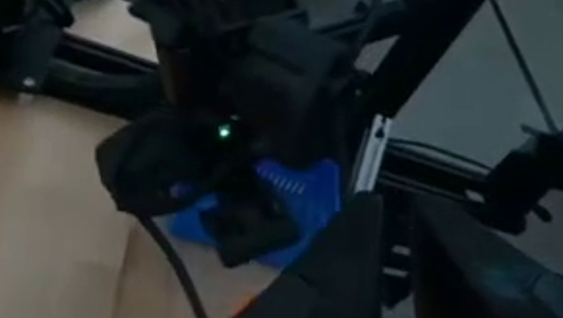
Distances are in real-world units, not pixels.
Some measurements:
**Question:** how far apart the spot at [449, 163] and the spot at [335, 235]
No need to be exact.
**Answer:** 29 inches

**Question:** how far apart the spot at [16, 68] and the spot at [105, 260]
No need to be exact.
**Answer:** 8 inches

**Question:** how far apart the spot at [449, 161] and the spot at [453, 309]
No need to be exact.
**Answer:** 29 inches

**Question:** Estimate how far from the lens the spot at [453, 309] is. No need to be exact.
**Answer:** 3 inches

**Question:** is the spot at [16, 68] further away than 30 inches from cam
True or false?
**Answer:** false

**Question:** What distance is the spot at [105, 260] from the camera at? No need to be exact.
**Answer:** 21 inches

**Question:** Depth to the spot at [449, 161], please. No need to be exact.
**Answer:** 31 inches

**Question:** Compute the depth difference, the spot at [449, 163] minus the spot at [285, 317]. No need to be exact.
**Answer:** 29 inches

